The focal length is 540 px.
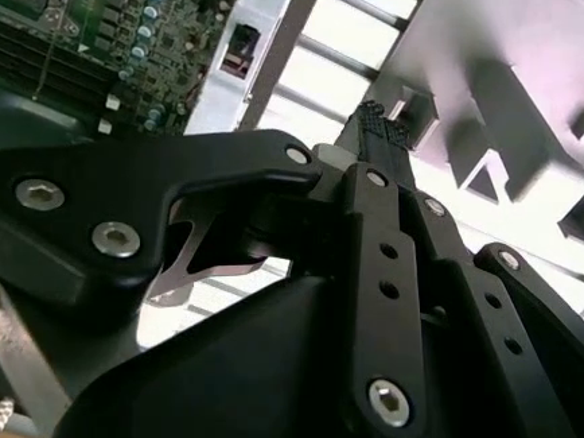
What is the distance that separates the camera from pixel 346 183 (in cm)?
11.6

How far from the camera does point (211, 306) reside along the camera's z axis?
49.0 centimetres

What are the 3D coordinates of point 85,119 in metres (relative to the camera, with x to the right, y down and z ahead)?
(-0.144, -0.070, 0.380)

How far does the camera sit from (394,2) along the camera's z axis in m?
0.333

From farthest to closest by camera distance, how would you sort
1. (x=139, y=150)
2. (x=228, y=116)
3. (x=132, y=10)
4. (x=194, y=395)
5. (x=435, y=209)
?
(x=132, y=10)
(x=228, y=116)
(x=435, y=209)
(x=139, y=150)
(x=194, y=395)

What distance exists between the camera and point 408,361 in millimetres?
71

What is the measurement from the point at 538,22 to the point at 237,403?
0.342 metres

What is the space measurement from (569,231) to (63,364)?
0.392 m

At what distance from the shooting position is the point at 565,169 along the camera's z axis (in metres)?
0.232

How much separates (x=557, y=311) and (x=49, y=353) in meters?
0.089

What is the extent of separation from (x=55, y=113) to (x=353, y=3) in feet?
0.721

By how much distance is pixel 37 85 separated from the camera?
37.0 cm

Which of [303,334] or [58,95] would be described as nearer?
[303,334]

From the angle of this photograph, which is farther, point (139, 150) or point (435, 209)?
point (435, 209)

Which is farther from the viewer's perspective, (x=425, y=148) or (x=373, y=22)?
(x=425, y=148)

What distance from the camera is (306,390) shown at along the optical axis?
0.070m

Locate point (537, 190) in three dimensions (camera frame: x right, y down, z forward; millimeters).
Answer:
(113, -13, 239)

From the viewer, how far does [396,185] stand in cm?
12.0

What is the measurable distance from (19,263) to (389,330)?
0.050 meters

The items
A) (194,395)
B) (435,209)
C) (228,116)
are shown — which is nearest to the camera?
(194,395)

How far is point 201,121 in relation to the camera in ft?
0.682

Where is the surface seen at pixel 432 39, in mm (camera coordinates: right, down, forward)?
(93, -118, 340)

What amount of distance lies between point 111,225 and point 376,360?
4.1 cm
